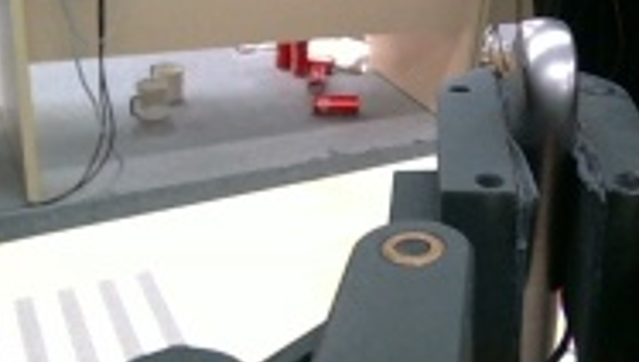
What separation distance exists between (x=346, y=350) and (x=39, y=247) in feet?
1.665

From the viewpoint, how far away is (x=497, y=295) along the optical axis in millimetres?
82

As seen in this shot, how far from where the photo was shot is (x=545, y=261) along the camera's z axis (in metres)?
0.091

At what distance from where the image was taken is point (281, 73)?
2558 mm

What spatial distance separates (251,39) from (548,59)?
1767 mm

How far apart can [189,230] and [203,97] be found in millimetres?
1819

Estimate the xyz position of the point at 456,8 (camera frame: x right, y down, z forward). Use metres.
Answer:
(0.389, -0.491, 2.054)

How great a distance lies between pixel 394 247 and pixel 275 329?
16.01 inches

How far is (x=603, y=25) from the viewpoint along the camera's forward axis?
1.617 m

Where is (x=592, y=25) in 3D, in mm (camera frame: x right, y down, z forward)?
(632, -358, 1619)

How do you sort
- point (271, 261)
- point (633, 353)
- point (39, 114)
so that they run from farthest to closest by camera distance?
1. point (39, 114)
2. point (271, 261)
3. point (633, 353)

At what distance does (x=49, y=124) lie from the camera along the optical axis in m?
2.131

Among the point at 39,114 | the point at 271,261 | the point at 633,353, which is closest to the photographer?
the point at 633,353

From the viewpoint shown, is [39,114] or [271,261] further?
[39,114]

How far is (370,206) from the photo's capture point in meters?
0.592

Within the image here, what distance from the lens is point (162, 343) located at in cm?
45.8

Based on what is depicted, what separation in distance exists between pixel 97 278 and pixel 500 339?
45.4 cm

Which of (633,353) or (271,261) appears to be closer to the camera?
(633,353)

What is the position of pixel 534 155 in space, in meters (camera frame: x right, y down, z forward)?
(0.026, -0.003, 0.088)

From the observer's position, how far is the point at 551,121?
0.086m

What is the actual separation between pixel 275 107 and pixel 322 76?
0.298 meters

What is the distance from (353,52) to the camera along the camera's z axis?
2.661 m
